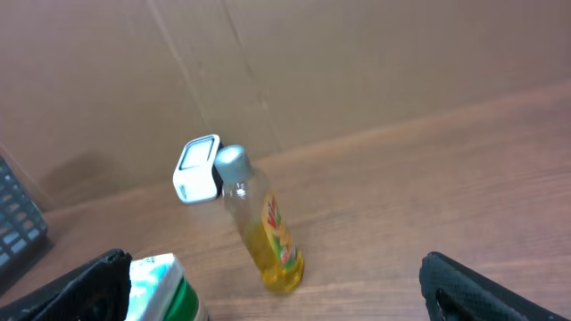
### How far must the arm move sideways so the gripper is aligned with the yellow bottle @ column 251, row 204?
3.1 centimetres left to line up with the yellow bottle @ column 251, row 204.

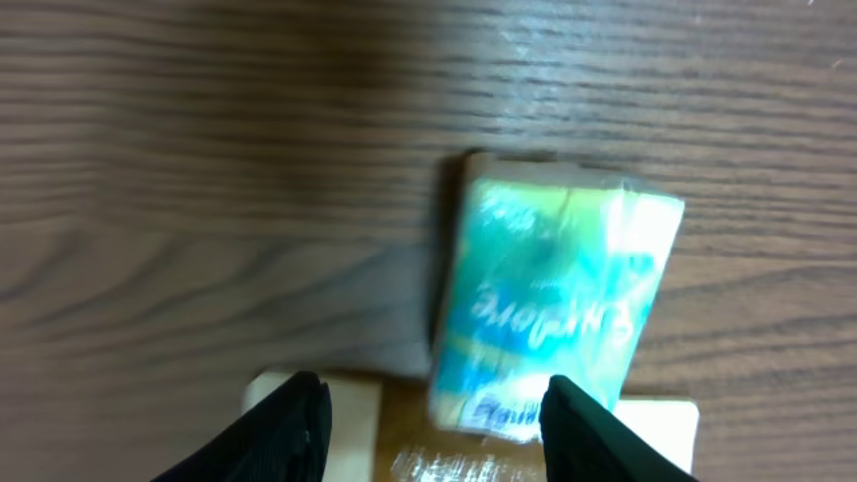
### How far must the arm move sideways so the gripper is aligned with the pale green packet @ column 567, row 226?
3.4 centimetres right to line up with the pale green packet @ column 567, row 226.

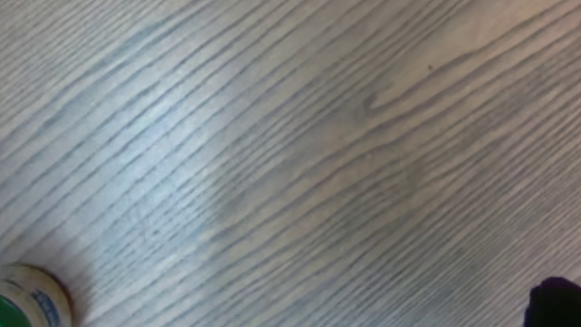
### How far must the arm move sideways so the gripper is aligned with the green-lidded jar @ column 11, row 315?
11.6 centimetres left to line up with the green-lidded jar @ column 11, row 315.

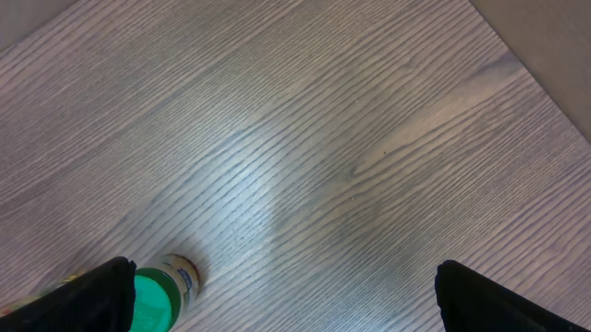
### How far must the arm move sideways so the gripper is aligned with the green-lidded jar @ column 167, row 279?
11.7 centimetres left to line up with the green-lidded jar @ column 167, row 279.

